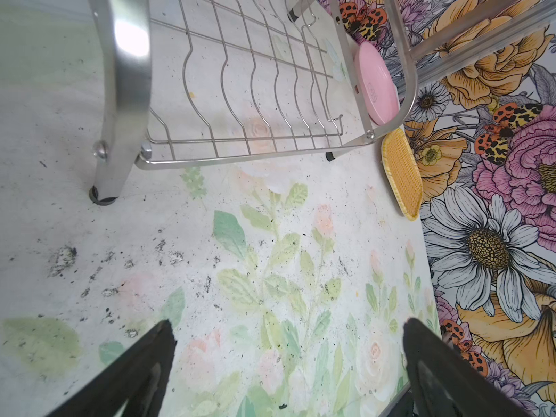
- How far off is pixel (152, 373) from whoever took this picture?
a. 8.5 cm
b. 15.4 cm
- a
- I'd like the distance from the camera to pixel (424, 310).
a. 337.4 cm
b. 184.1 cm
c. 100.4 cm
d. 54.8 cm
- d
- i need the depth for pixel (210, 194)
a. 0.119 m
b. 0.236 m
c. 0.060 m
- b
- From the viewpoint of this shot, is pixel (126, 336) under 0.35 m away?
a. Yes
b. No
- a
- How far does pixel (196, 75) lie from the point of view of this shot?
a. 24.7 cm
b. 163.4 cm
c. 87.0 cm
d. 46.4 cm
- a
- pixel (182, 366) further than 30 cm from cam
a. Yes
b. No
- b
